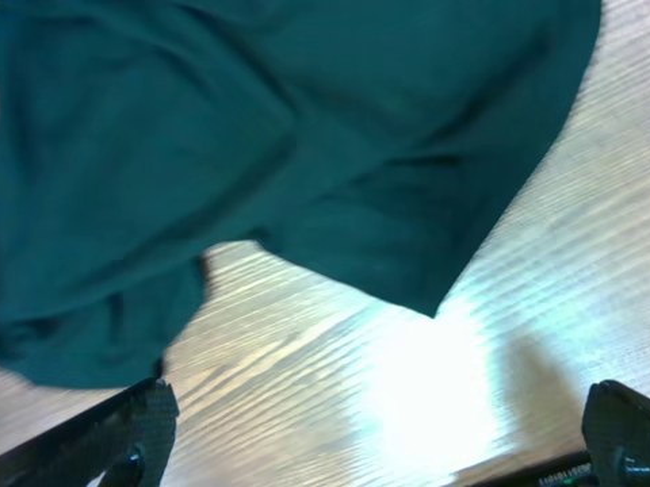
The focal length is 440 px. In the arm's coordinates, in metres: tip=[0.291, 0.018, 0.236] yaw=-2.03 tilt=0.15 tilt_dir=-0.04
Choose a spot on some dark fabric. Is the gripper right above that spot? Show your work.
Dark fabric: at (331, 129)
Where the gripper would land: (401, 194)
Error right in the picture ≈ -0.049 m
Error up in the picture ≈ 0.048 m
Picture right, in the arm's axes = (cos(yaw), sin(yaw)) = (cos(-2.03), sin(-2.03)) = (-0.443, -0.896)
Picture up, in the arm's axes = (-sin(yaw), cos(yaw)) = (0.896, -0.443)
Move = error right * picture right + error up * picture up = -0.049 * (-0.443, -0.896) + 0.048 * (0.896, -0.443) = (0.065, 0.023) m
Target = tip + move = (0.291, 0.018) + (0.065, 0.023) = (0.356, 0.041) m
Distance to move = sqrt(0.065^2 + 0.023^2) = 0.069 m
Lined up (within 0.02 m)? 0.069 >= 0.02, so no
